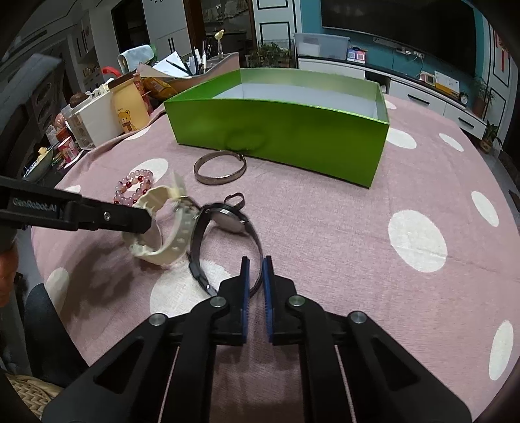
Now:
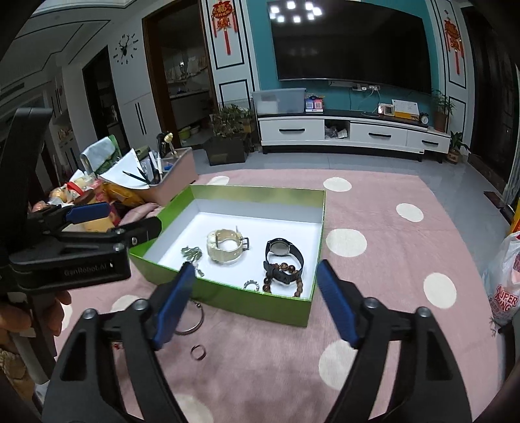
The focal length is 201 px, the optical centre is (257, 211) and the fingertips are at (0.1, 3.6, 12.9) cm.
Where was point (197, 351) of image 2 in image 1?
[234, 199]
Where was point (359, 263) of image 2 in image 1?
[412, 154]
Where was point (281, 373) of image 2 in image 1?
[344, 231]
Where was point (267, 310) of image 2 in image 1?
[333, 148]
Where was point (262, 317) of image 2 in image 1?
[319, 170]
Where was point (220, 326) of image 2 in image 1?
[266, 176]
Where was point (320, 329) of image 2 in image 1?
[385, 194]
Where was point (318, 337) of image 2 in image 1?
[384, 201]
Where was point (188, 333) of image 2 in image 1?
[224, 182]
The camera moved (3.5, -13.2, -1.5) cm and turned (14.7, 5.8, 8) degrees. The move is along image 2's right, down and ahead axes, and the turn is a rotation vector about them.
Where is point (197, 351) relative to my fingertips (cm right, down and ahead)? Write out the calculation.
Same point in image 1: (234, 199)
Lens distortion: too large to triangulate
Depth ≈ 19.7 cm
Right of the camera ≈ -7.5 cm
Down from the camera ≈ 17.4 cm
Offset = (right, down, depth) - fingertips = (-7.5, 17.4, 19.7) - (0.1, 3.6, 12.9) = (-7.6, 13.8, 6.8) cm
Between the fingers? no
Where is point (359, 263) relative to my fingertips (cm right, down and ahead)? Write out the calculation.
Same point in image 1: (412, 154)
Lens distortion: too large to triangulate
Depth ≈ 27.5 cm
Right of the camera ≈ 15.9 cm
Down from the camera ≈ 8.0 cm
Offset = (right, down, depth) - fingertips = (15.9, 8.0, 27.5) - (0.1, 3.6, 12.9) = (15.8, 4.4, 14.6) cm
Between the fingers? no
